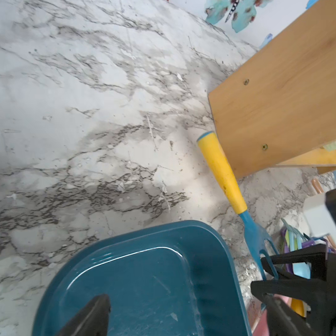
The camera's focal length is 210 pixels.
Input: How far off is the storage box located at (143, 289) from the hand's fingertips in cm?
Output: ~13.3 cm
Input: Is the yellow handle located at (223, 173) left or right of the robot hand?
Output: right
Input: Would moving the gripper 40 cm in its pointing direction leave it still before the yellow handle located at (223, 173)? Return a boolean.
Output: false
